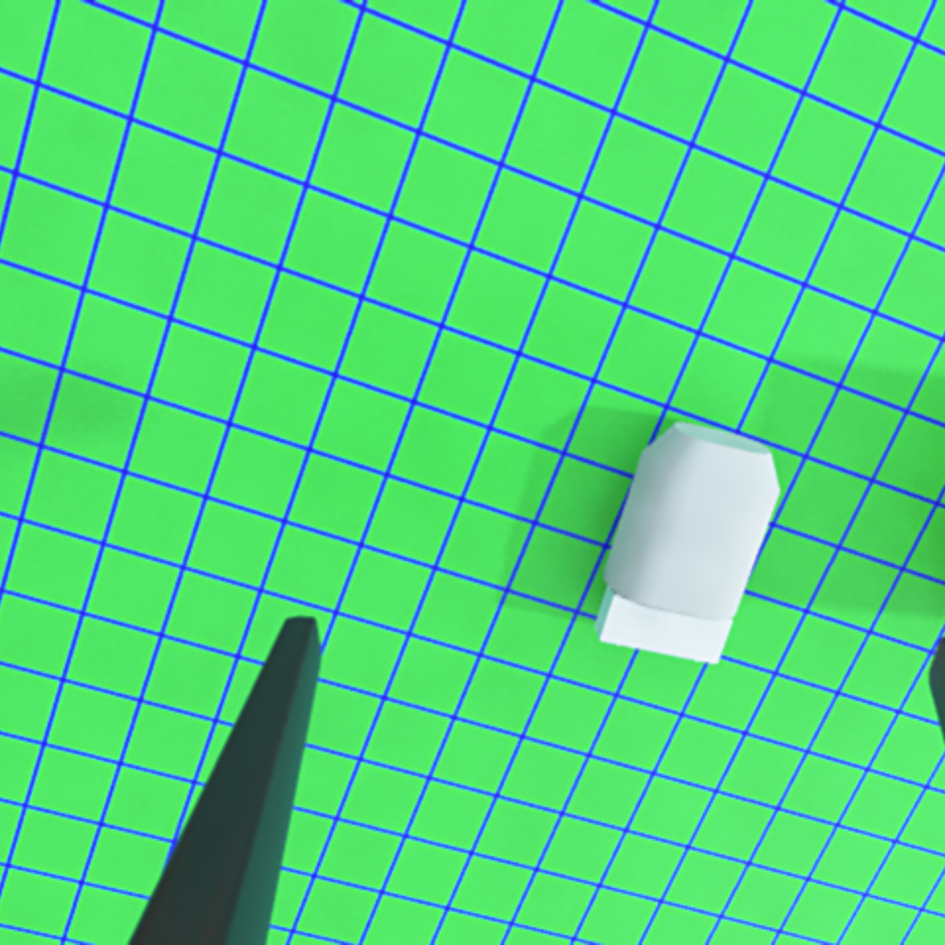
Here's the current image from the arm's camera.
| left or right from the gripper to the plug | right |
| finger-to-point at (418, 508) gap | 0.069 metres |
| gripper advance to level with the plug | 0.046 metres |
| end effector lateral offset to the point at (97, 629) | 0.087 metres to the left |
